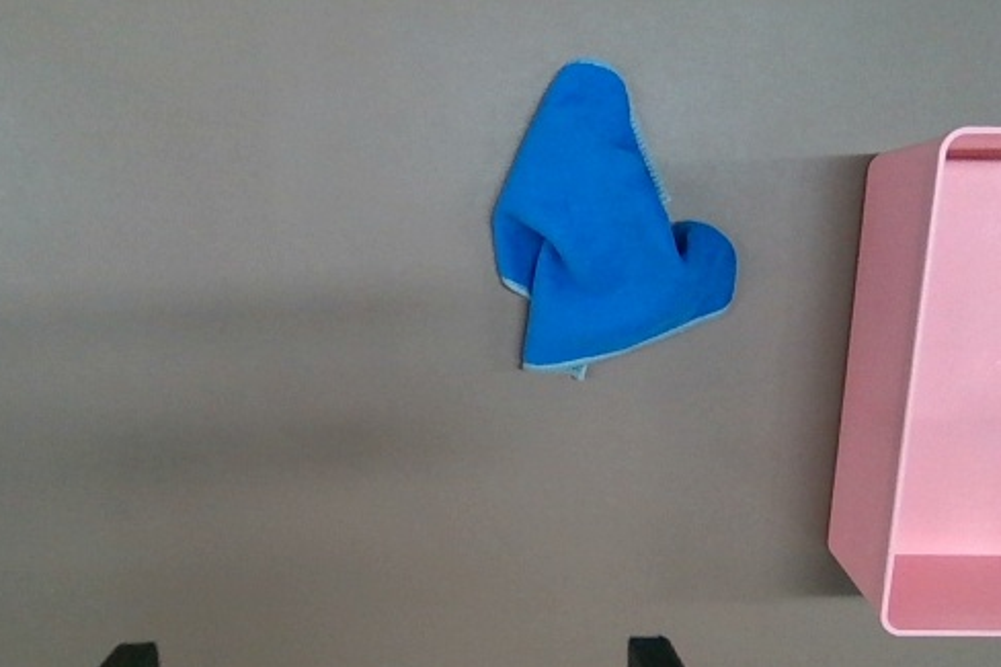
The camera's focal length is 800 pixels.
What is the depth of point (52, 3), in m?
0.542
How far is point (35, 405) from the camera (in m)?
0.603
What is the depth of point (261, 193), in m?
0.567
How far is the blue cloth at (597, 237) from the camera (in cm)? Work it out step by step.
Physical size ≈ 17.8 cm
Edge pixels: (539, 104), (644, 343)
Size in the image = sqrt((644 - 539)^2 + (343 - 104)^2) = 261 px
Distance = focal length * physical size / size in the image = 800 * 17.8 / 261 = 54.6 cm
